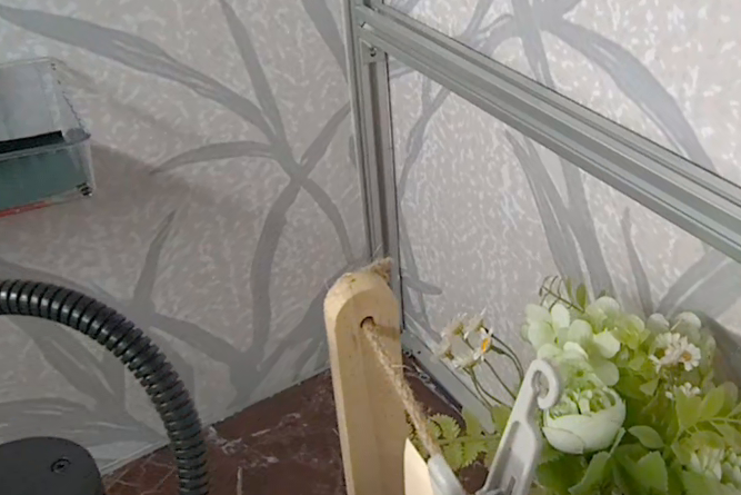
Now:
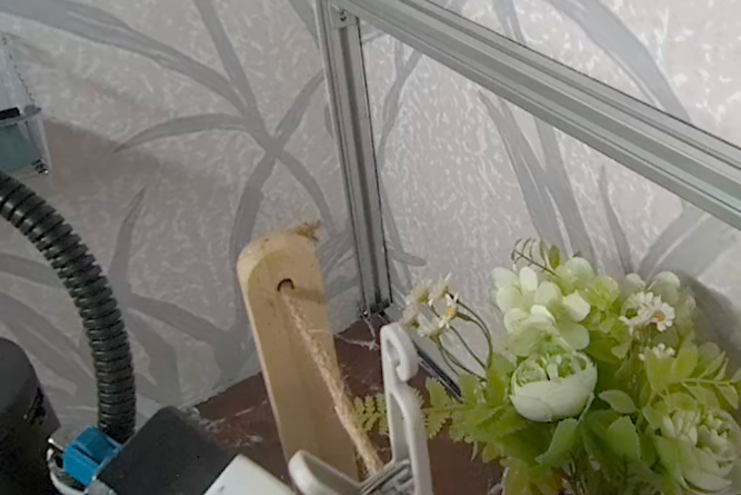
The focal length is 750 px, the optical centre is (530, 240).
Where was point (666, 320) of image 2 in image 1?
[692, 360]
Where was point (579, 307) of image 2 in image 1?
[609, 345]
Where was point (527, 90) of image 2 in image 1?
[555, 133]
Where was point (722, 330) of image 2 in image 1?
[739, 370]
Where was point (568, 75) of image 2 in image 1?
[597, 121]
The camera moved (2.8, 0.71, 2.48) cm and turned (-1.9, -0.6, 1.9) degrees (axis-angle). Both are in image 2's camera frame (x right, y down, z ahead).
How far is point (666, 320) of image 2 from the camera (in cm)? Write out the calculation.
Match in image 1: (692, 360)
Lens distortion: small, but non-square pixels can throw off triangulation
Depth by eye ~ 44.2 cm
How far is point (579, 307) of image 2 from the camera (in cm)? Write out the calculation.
Match in image 1: (609, 345)
Lens distortion: small
Corrected for the turn = (609, 345) rotated by (1.9, 0.6, -1.9) degrees = (620, 317)
Parallax in x = 620 - 579 = 41 px
Pixels from centre = 620 - 530 = 90 px
Depth = (focal length * move right - pixels from centre * move ahead) / parallax = (750 * 2.8 - 90 * 2.48) / 41 = (2100 - 223.2) / 41 = 1876.8 / 41 = 45.8 cm
